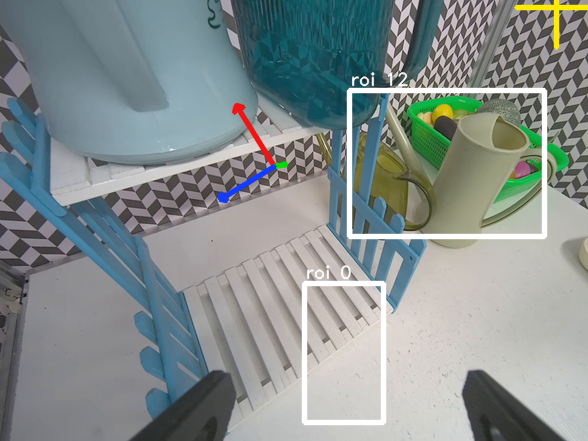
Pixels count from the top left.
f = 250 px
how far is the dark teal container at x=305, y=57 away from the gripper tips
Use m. Looks like 0.191 m.
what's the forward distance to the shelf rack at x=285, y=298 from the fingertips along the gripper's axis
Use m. I'd say 0.261 m.
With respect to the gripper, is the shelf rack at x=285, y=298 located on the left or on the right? Left, judging by the image.
